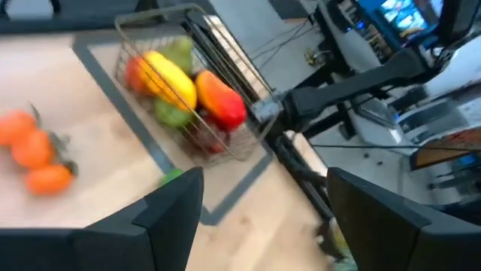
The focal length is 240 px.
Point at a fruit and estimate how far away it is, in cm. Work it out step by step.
Position in the image: (221, 101)
Endpoints: (199, 74), (240, 124)
Size in the image = sqrt((240 - 199)**2 + (124 - 74)**2) = 65 px
Actual size ~ 11.9 cm
Distance from the camera = focal length * actual size / size in the image = 240 * 11.9 / 65 = 43.9 cm
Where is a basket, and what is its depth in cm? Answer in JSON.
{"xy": [149, 29], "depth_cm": 54.7}
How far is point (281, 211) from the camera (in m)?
0.569
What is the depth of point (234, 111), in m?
0.448
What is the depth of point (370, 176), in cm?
309.3
